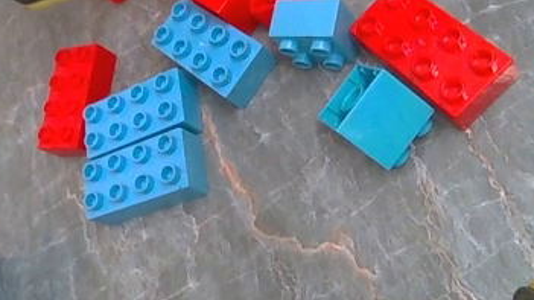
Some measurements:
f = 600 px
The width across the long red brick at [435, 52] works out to 1.3 in.
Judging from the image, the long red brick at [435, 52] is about 2.6 in long.
